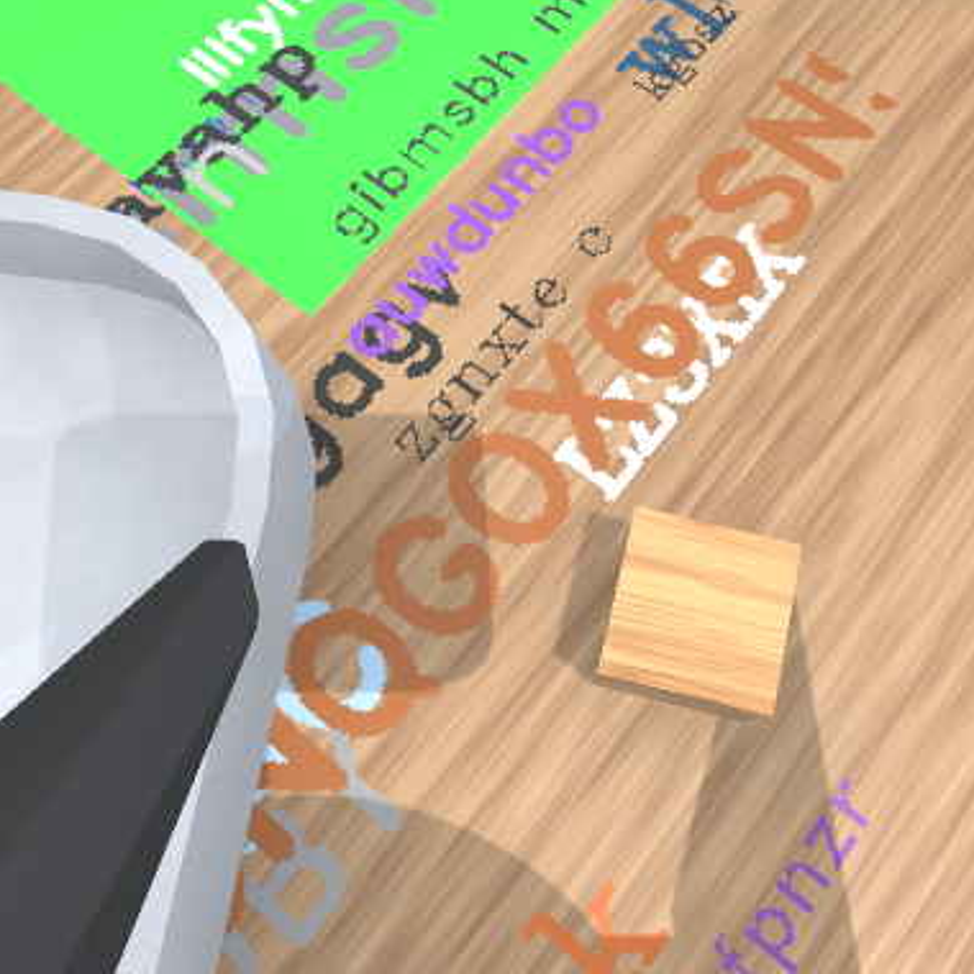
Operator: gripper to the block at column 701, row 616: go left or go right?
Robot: right
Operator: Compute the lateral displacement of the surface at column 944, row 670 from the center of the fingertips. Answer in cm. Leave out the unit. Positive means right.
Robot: 6.1
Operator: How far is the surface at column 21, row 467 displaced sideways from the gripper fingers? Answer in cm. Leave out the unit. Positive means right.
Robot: -11.6
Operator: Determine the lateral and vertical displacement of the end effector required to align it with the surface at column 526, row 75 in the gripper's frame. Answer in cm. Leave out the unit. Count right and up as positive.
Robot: [-1.8, 3.8]
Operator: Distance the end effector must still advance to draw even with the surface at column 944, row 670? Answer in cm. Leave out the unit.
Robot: 4.2
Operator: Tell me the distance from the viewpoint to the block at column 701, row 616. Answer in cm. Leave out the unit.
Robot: 13.4
